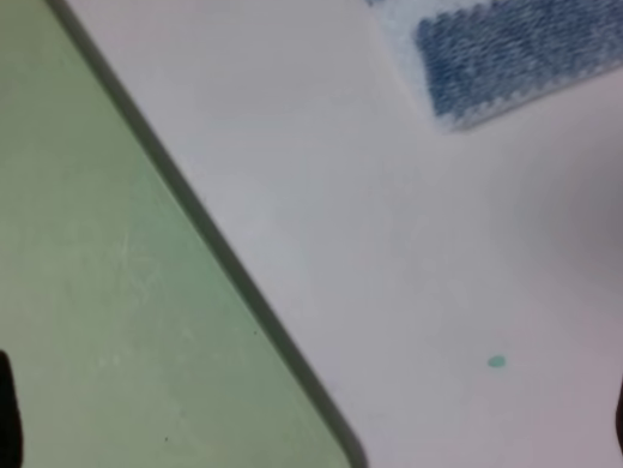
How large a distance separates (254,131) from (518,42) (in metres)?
0.141

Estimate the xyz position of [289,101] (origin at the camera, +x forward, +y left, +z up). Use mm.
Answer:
(391, 12, 72)

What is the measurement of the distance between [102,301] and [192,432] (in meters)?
0.089

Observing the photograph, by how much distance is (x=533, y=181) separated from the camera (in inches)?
14.55

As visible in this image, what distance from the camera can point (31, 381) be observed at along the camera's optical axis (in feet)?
1.394

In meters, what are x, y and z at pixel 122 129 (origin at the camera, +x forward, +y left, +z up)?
(0.409, 0.107, 0.060)

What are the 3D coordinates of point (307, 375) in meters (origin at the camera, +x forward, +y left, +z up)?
(0.395, 0.002, -0.076)

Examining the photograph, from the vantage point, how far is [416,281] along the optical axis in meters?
0.383

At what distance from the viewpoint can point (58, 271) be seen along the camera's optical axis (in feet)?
1.376

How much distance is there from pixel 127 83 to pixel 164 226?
84 millimetres

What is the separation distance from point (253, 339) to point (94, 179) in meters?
0.129

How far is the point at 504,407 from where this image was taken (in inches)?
14.86

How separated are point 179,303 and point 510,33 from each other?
0.222 metres

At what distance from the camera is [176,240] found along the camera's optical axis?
1.330 ft

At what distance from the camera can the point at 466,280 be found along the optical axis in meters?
0.378

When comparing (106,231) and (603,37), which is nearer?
(603,37)

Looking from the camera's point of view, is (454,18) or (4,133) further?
(4,133)

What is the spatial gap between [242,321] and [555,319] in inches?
6.34

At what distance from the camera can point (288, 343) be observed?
1.300 ft

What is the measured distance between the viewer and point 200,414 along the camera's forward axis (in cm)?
40.7
